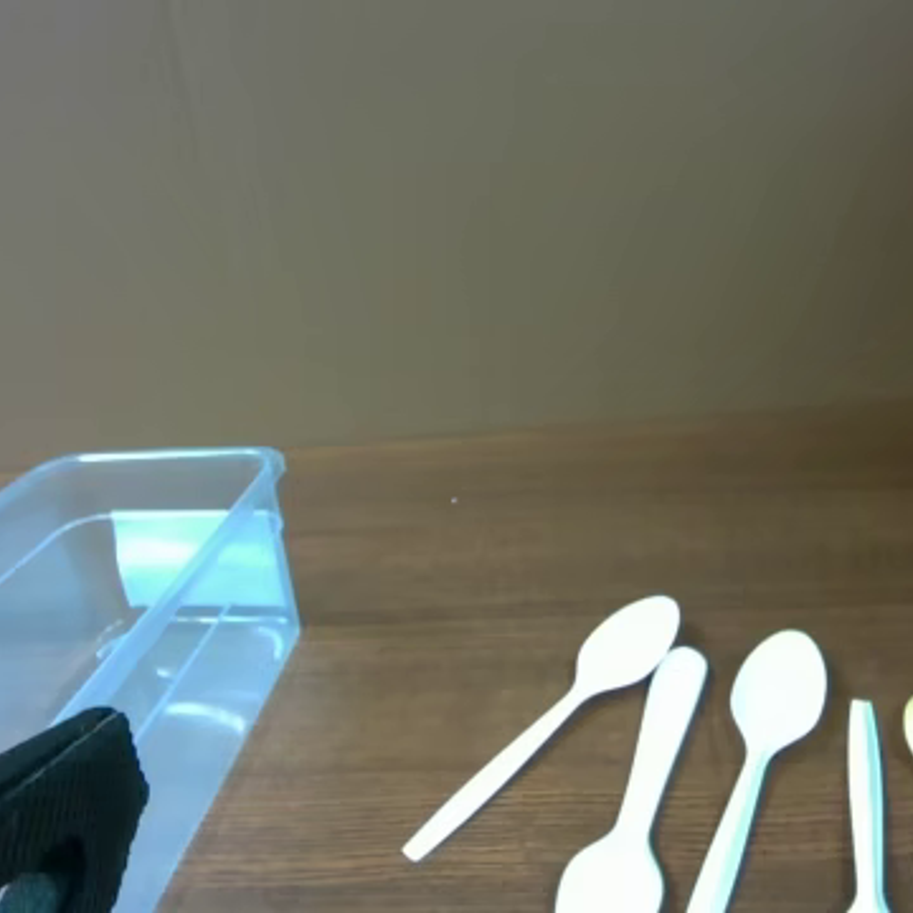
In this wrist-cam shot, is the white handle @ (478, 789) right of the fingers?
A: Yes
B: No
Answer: B
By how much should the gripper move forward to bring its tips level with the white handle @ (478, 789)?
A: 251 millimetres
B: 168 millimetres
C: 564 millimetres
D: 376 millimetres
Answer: B
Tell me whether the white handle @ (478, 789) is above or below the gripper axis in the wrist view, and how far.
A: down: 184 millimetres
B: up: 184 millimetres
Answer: A
